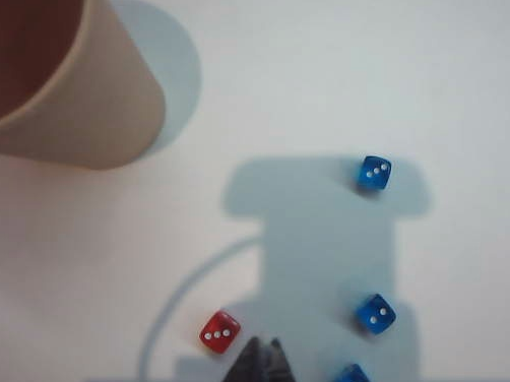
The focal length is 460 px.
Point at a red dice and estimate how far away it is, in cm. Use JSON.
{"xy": [221, 328], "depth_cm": 18.4}
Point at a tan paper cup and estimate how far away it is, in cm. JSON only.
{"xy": [70, 94], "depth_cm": 12.4}
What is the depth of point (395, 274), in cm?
19.6
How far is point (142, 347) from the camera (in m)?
0.190
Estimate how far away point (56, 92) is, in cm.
11.9
